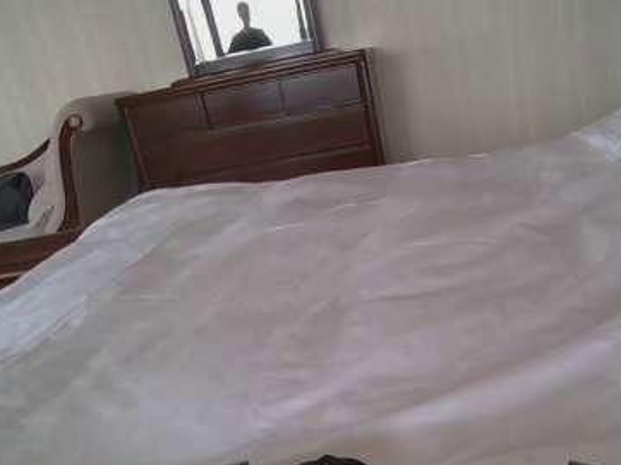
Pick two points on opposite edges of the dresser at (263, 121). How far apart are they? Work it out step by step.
True size ≈ 113.3 cm
Edge pixels: (131, 141), (372, 105)
Size in the image = √((372 − 131)² + (141 − 105)²) = 244 px
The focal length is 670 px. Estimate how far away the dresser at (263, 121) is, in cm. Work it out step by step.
Distance = focal length × true size ÷ size in the image = 670 × 113.3 ÷ 244 = 311.1 cm
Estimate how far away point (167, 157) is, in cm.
312.2
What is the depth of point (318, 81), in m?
2.969
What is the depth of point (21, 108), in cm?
355.2
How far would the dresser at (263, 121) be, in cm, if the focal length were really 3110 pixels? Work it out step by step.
Distance = focal length × true size ÷ size in the image = 3110 × 113.3 ÷ 244 = 1444.1 cm
